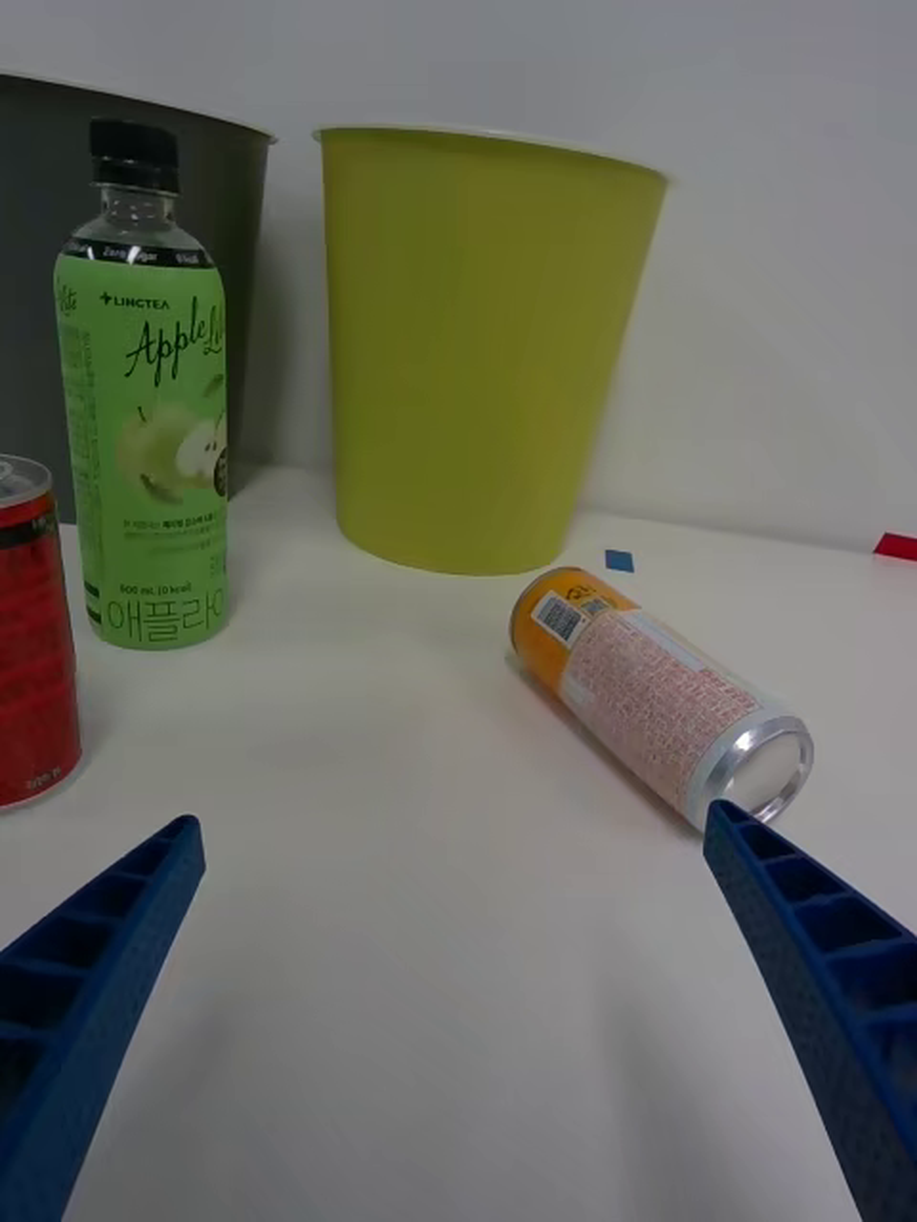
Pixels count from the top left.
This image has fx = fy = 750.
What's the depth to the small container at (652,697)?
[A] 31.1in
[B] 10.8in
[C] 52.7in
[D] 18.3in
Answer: [B] 10.8in
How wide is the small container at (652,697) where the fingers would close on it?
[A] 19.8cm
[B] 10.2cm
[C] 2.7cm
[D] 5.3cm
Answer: [D] 5.3cm
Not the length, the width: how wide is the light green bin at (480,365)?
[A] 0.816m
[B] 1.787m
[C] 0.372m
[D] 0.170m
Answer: [D] 0.170m
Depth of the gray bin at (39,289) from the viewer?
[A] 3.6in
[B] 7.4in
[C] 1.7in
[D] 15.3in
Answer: [D] 15.3in
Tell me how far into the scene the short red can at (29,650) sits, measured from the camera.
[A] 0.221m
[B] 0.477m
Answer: [A] 0.221m
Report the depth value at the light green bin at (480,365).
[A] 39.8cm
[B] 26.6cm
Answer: [A] 39.8cm
